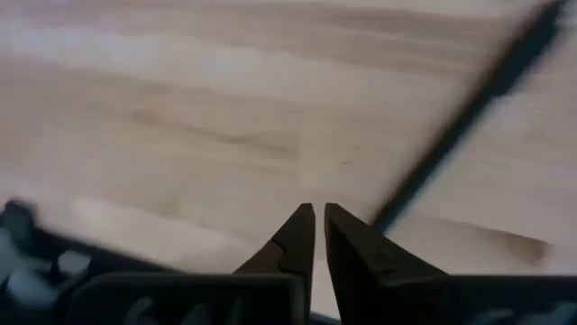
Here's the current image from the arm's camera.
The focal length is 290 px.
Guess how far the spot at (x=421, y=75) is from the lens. About 4.8 in.
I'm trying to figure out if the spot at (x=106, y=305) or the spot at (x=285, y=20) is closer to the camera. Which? The spot at (x=106, y=305).
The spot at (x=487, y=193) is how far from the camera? About 5.2 in.
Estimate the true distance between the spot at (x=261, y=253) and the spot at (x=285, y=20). About 4.1 in.
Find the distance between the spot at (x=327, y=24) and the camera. About 4.9 in.
